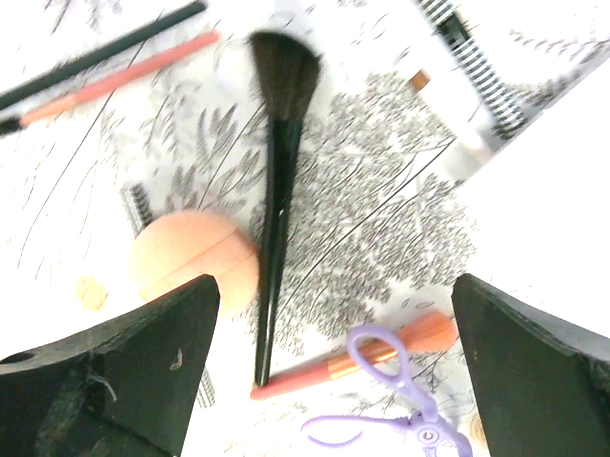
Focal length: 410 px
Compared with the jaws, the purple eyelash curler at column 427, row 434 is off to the right.
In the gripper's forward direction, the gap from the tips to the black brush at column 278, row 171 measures 0.052 metres.
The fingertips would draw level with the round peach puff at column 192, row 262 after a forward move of 0.027 metres.
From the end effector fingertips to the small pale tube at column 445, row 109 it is 0.085 metres.
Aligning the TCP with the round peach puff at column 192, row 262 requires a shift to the left.
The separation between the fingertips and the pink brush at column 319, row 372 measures 0.090 metres.
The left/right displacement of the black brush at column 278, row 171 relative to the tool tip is 0.025 metres left.
